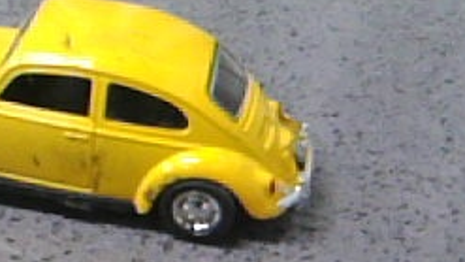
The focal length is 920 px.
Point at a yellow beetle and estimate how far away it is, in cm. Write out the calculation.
Position in the image: (113, 100)
Opposite edges: (73, 193), (109, 0)
Apparent size = sqrt((109 - 73)^2 + (193 - 0)^2) = 196 px
Actual size: about 4.7 cm
Depth = focal length * actual size / apparent size = 920 * 4.7 / 196 = 22.1 cm
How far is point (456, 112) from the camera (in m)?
0.28
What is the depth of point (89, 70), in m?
0.20
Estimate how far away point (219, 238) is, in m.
0.21
